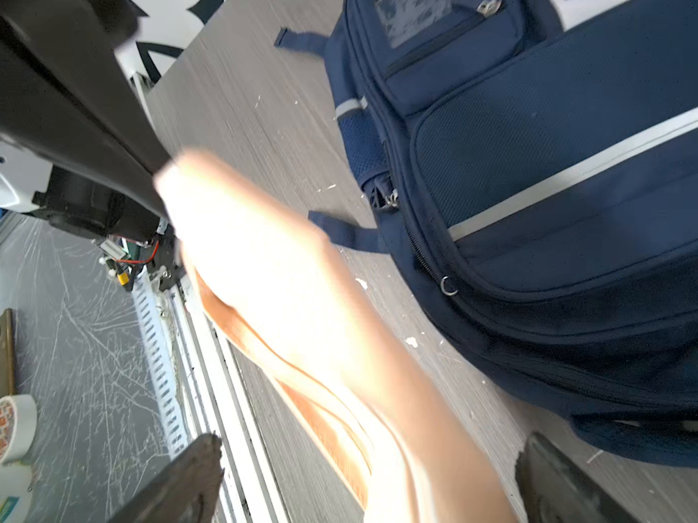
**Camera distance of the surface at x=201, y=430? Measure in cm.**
About 41.1 cm.

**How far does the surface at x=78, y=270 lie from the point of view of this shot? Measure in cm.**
About 59.0 cm.

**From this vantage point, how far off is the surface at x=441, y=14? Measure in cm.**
About 27.5 cm.

